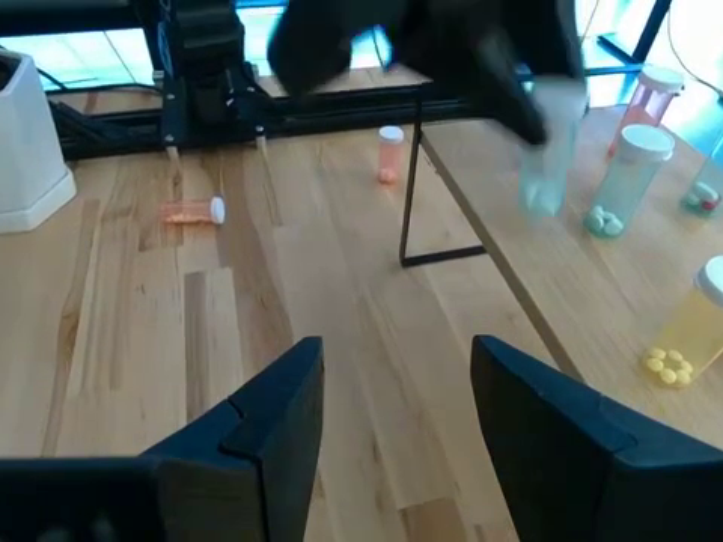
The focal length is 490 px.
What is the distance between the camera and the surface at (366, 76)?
About 746 mm.
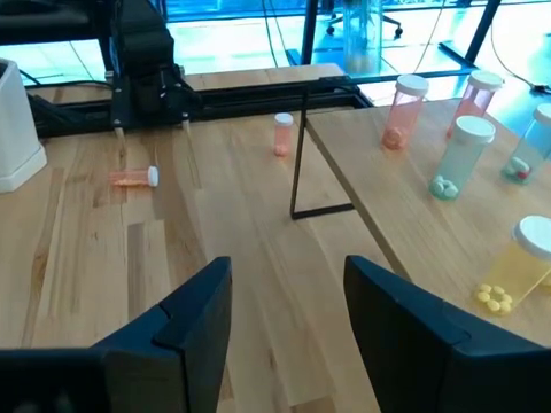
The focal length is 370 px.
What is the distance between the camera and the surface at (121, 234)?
About 441 mm.
